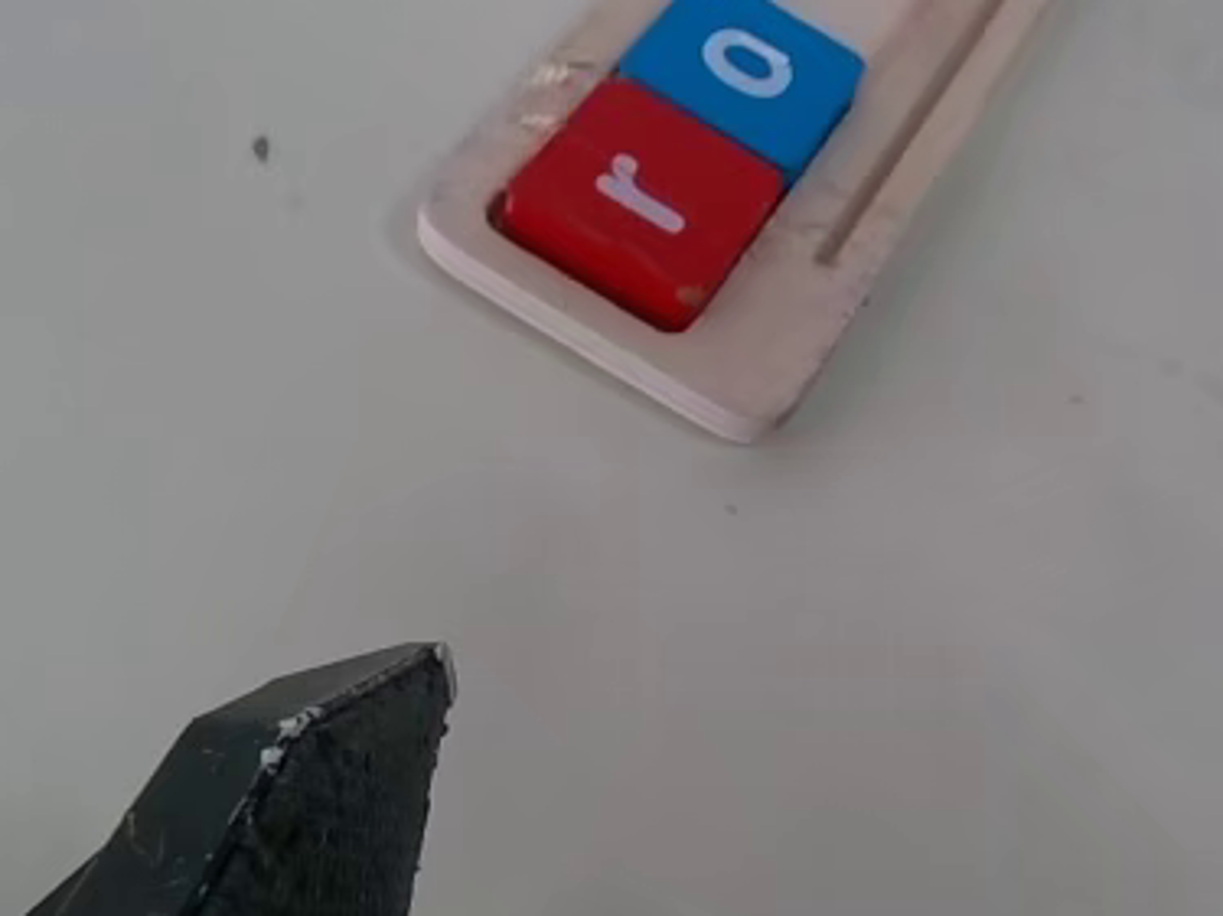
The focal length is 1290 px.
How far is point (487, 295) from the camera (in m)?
0.171
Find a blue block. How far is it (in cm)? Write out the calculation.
Pixel: (751, 70)
Opposite edges: (662, 15), (834, 123)
Size in the image = sqrt((834 - 662)^2 + (123 - 15)^2) = 203 px
Physical size: about 3.1 cm
Depth = focal length * physical size / size in the image = 1290 * 3.1 / 203 = 19.7 cm
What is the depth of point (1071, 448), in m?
0.189
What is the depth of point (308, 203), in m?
0.168
